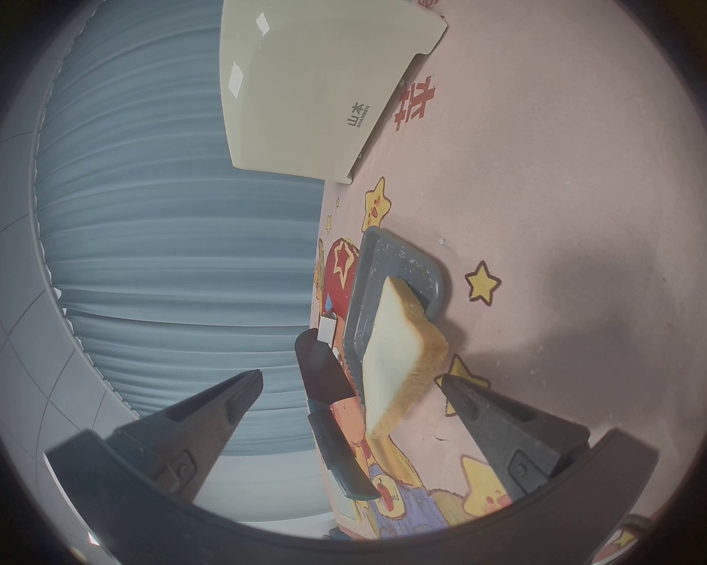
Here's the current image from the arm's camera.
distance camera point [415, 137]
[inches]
Depth: 4.7 in.
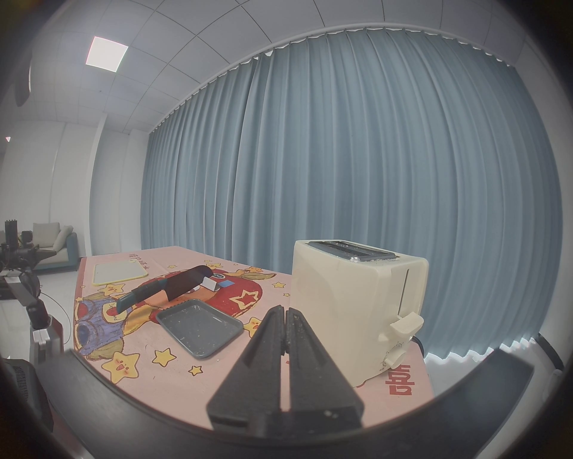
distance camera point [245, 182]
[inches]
Depth: 48.0 in.
